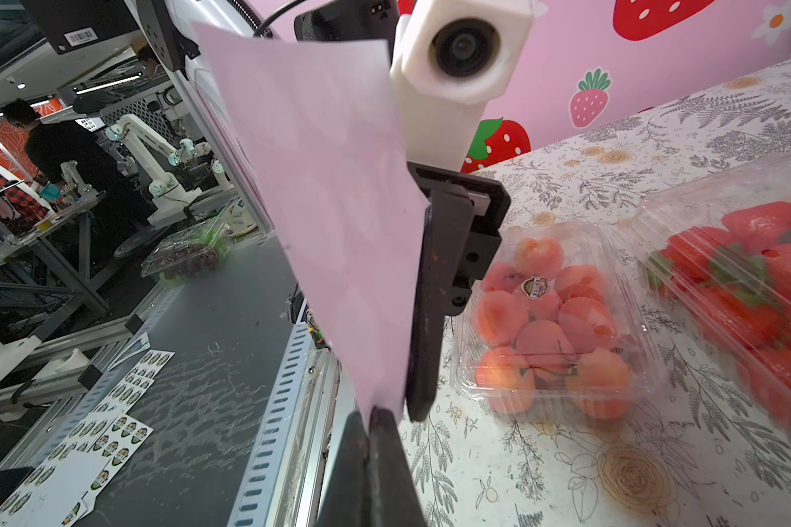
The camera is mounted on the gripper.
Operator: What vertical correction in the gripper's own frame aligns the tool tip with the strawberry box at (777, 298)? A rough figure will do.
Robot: down: 4 centimetres
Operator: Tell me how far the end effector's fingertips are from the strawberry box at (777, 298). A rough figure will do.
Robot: about 29 centimetres
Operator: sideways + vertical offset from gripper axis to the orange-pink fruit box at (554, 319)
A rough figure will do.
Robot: right: 15 centimetres; down: 10 centimetres
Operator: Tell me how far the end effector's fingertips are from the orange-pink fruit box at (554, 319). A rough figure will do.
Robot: about 24 centimetres
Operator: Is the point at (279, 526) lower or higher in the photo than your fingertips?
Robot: lower
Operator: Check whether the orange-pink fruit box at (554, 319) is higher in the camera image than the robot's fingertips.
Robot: yes
